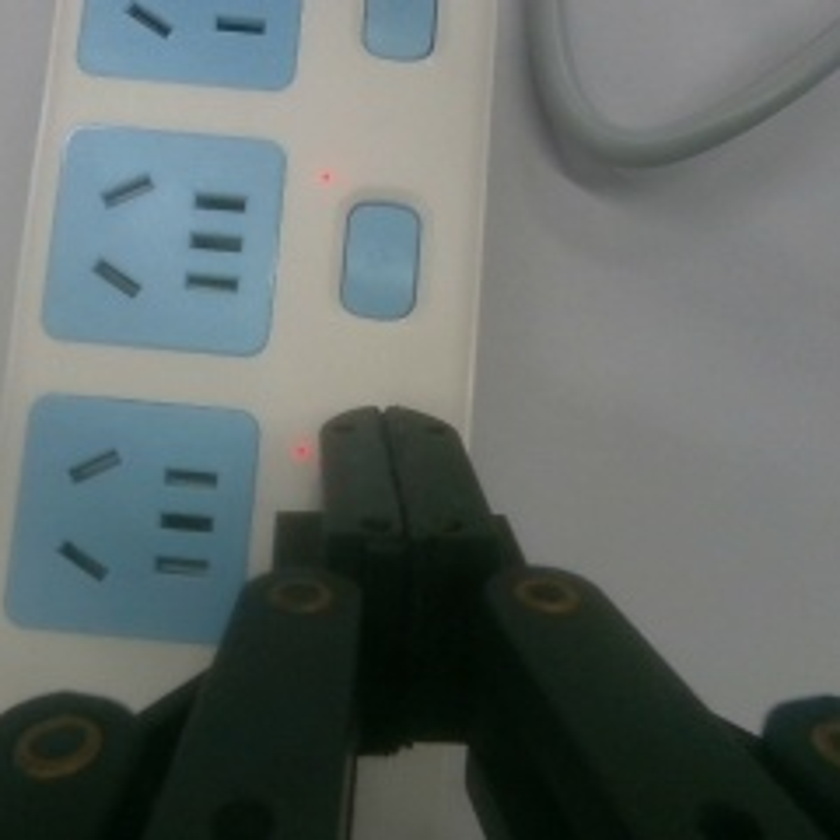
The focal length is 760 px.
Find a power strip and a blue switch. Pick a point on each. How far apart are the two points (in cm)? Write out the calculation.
Power strip: at (257, 239), depth ≈ 11.6 cm
Blue switch: at (383, 229), depth ≈ 11.7 cm
Gap across the image ≈ 1.9 cm
Depth gap = 11.7 − 11.6 = 0.1 cm
Straight-line distance = √(gap across the image² + depth gap²) = √(1.9² + 0.1²) = 1.9 cm
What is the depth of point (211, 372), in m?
0.113
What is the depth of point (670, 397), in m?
0.144
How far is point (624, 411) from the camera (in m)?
0.143
